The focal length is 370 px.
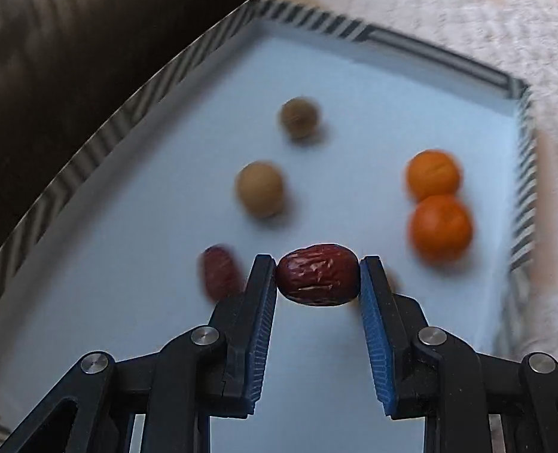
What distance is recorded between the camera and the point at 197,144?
8.51 inches

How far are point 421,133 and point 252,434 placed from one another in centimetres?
19.9

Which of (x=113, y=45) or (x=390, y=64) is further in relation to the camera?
(x=113, y=45)

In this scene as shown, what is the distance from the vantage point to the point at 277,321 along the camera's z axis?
16.5cm

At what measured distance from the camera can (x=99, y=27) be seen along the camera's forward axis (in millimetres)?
281

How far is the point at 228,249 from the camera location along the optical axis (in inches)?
6.60

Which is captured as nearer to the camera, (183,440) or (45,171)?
(183,440)

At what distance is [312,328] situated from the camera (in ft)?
0.532

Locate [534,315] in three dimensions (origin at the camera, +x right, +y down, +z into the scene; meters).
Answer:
(0.133, 0.052, 0.158)

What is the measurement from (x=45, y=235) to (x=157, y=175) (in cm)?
7.5

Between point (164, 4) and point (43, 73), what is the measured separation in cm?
18.5

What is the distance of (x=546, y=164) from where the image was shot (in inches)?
8.17

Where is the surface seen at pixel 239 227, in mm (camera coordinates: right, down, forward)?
(-20, 1, 188)

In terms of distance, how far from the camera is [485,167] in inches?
8.08

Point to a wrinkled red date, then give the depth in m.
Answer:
(317, 281), 0.116 m

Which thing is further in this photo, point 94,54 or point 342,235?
point 94,54

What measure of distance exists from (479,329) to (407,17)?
29.8 cm

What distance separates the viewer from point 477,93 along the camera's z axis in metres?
0.226
